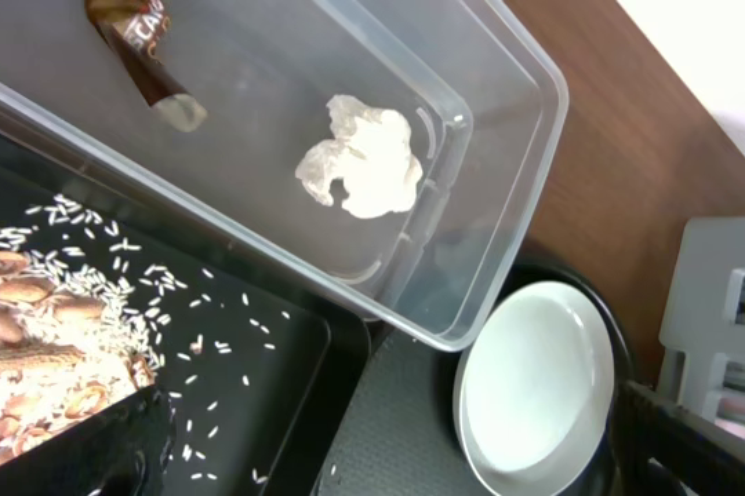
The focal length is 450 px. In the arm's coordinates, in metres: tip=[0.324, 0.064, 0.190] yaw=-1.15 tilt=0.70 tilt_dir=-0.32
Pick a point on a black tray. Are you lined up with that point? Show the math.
Black tray: at (277, 415)
Where the gripper would land if lowered straight down: (226, 316)
Error right in the picture: about 0.033 m
Error up in the picture: about -0.065 m
Picture right, in the arm's axes = (cos(yaw), sin(yaw)) = (cos(-1.15), sin(-1.15)) = (0.408, -0.913)
Picture up, in the arm's axes = (-sin(yaw), cos(yaw)) = (0.913, 0.408)
Move = error right * picture right + error up * picture up = 0.033 * (0.408, -0.913) + (-0.065) * (0.913, 0.408) = (-0.046, -0.057) m
Goal = tip + move = (0.324, 0.064) + (-0.046, -0.057) = (0.278, 0.007) m
Distance to move = sqrt((-0.046)^2 + (-0.057)^2) = 0.073 m
Lined up (within 0.02 m)? 0.073 >= 0.02, so no
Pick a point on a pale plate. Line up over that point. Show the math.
Pale plate: at (535, 369)
Where the gripper would land if lowered straight down: (226, 316)
Error right in the picture: about 0.266 m
Error up in the picture: about -0.062 m
Picture right, in the arm's axes = (cos(yaw), sin(yaw)) = (cos(-1.15), sin(-1.15)) = (0.408, -0.913)
Picture up, in the arm's axes = (-sin(yaw), cos(yaw)) = (0.913, 0.408)
Move = error right * picture right + error up * picture up = 0.266 * (0.408, -0.913) + (-0.062) * (0.913, 0.408) = (0.052, -0.268) m
Goal = tip + move = (0.324, 0.064) + (0.052, -0.268) = (0.376, -0.204) m
Distance to move = sqrt(0.052^2 + (-0.268)^2) = 0.273 m
Lined up before moving (within 0.02 m)? 0.273 >= 0.02, so no
